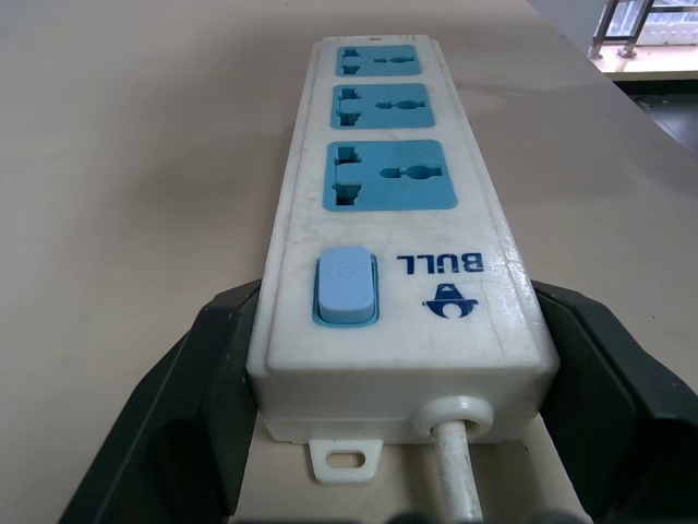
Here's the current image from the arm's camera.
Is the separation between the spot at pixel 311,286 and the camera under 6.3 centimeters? No
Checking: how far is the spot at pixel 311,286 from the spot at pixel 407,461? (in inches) 1.7 inches
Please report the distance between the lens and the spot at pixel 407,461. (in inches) 3.7 inches
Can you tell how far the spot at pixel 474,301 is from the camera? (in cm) 8.3 centimeters
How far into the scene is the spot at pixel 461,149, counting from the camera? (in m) 0.122 meters
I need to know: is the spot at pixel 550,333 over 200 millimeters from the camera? No
